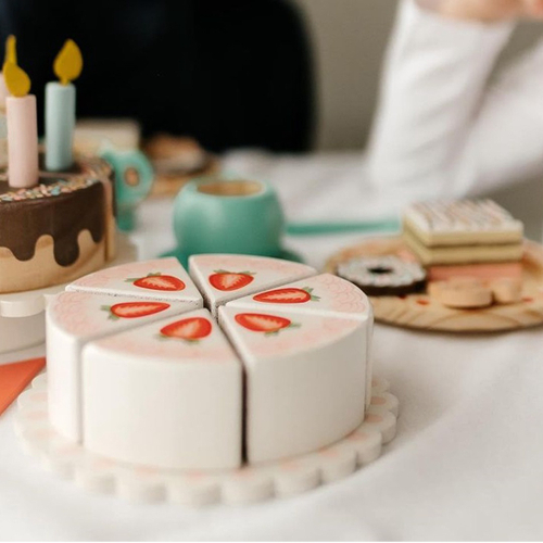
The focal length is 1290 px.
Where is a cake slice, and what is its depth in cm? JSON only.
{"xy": [165, 395], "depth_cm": 55.8}
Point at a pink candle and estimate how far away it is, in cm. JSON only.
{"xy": [22, 141], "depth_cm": 68.3}
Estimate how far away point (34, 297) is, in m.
0.661
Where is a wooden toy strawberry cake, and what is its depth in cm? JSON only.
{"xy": [210, 362], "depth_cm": 55.7}
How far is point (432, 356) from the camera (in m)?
0.706
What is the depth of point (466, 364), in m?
0.699
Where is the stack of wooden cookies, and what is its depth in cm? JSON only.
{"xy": [467, 251], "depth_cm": 78.0}
